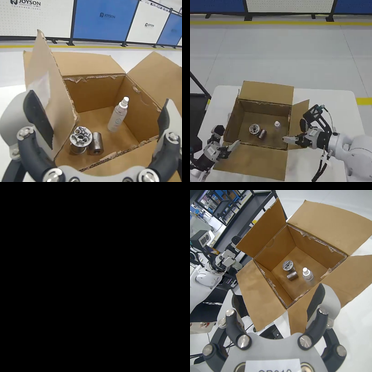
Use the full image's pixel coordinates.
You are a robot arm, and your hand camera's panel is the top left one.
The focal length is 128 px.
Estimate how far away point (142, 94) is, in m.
0.380
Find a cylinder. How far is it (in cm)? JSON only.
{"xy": [95, 144], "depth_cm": 34.2}
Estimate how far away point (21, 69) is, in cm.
153.1
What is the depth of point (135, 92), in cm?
40.2
